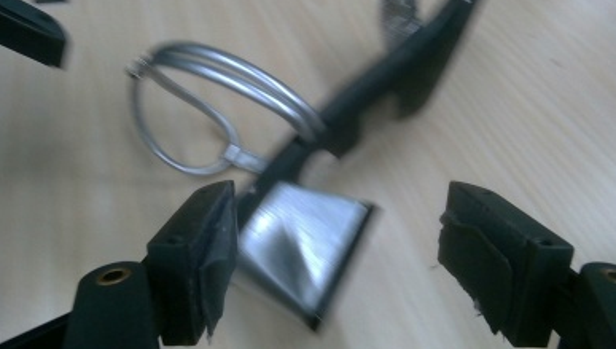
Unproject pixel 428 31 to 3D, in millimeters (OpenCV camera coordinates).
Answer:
(47, -56, 135)

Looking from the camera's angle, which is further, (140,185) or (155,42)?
(155,42)

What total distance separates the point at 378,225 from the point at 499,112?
12.0 centimetres

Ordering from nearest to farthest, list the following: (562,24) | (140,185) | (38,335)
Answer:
(38,335), (140,185), (562,24)

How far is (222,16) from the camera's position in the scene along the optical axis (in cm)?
25.3

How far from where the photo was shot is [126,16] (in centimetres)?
24.4

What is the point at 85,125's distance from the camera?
0.200 metres

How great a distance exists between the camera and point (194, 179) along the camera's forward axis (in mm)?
189

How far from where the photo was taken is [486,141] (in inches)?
8.48

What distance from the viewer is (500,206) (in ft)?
0.269

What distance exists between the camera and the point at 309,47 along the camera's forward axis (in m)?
0.245

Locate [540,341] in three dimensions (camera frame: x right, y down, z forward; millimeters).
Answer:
(48, 35, 70)

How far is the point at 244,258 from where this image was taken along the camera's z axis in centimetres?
12.3

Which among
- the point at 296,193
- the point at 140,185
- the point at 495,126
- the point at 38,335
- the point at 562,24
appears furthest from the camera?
the point at 562,24

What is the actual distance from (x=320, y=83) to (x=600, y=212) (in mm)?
183

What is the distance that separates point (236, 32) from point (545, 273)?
0.236 metres

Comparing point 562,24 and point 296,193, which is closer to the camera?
point 296,193

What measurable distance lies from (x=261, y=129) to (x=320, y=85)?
0.052 metres

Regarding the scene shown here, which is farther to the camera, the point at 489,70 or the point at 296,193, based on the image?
the point at 489,70

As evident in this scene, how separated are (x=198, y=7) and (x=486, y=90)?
0.702ft

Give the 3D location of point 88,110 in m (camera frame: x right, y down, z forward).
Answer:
(-0.130, -0.038, 0.205)

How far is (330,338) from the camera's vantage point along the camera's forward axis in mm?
156

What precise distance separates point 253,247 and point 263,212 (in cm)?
1.3
